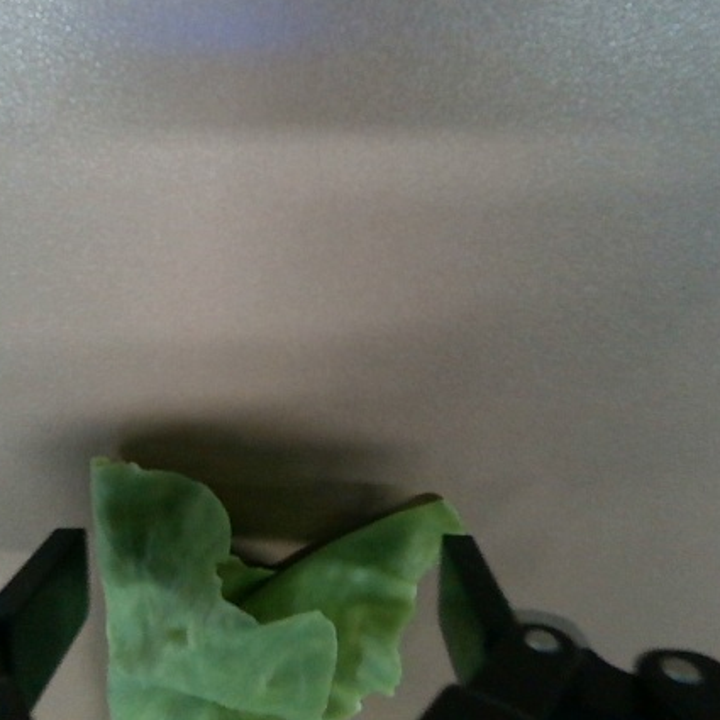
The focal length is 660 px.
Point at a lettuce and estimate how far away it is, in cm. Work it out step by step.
Location: (219, 637)
Edge pixels: (103, 589), (404, 626)
Apparent span = sqrt((404 - 103)**2 + (626 - 589)**2) = 303 px
Physical span ~ 7.0 cm
Distance = focal length * physical span / apparent span = 660 * 7.0 / 303 = 15.2 cm
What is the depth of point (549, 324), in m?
0.144
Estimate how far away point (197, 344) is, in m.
0.143
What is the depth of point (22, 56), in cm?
11.9
